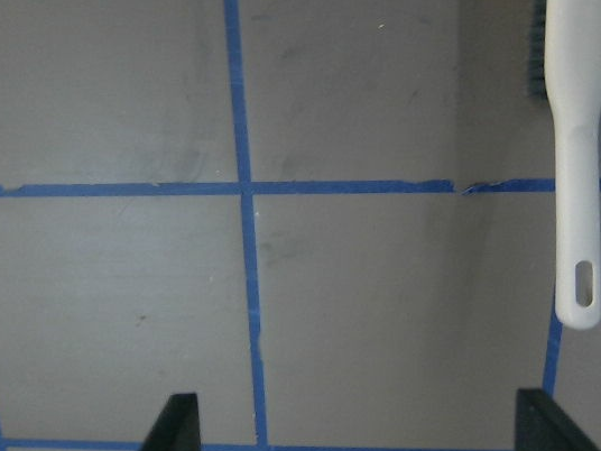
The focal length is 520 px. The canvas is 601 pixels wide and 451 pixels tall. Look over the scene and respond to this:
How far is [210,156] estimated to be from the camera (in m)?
0.385

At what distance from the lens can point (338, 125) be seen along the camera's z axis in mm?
369

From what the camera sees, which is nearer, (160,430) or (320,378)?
(160,430)

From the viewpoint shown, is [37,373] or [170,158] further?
[37,373]

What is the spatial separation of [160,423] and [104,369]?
0.357 metres

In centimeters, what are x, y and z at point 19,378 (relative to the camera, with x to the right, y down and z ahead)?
(-24.5, 13.4, 46.3)

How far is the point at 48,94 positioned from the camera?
0.381 metres

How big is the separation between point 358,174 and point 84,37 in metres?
0.215

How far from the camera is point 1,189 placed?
407mm

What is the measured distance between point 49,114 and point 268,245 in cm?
18.7

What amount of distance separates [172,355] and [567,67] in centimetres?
36.0

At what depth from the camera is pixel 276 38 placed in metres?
0.354

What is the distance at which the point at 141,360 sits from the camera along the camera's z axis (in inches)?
17.55

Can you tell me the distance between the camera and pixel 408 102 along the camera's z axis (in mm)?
360

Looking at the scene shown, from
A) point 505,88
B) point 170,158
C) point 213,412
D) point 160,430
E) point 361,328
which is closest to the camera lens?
point 160,430

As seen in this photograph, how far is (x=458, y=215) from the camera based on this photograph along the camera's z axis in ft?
1.253

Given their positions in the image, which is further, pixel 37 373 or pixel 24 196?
pixel 37 373

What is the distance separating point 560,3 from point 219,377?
1.207 ft

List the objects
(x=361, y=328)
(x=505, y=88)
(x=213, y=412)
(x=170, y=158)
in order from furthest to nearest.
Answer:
1. (x=213, y=412)
2. (x=361, y=328)
3. (x=170, y=158)
4. (x=505, y=88)

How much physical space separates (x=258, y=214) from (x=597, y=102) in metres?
0.236

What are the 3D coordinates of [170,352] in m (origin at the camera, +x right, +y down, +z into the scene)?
(-0.108, 0.106, 0.440)

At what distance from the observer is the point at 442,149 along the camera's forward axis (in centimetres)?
36.8

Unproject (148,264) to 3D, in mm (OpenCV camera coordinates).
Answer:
(-120, 31, 417)
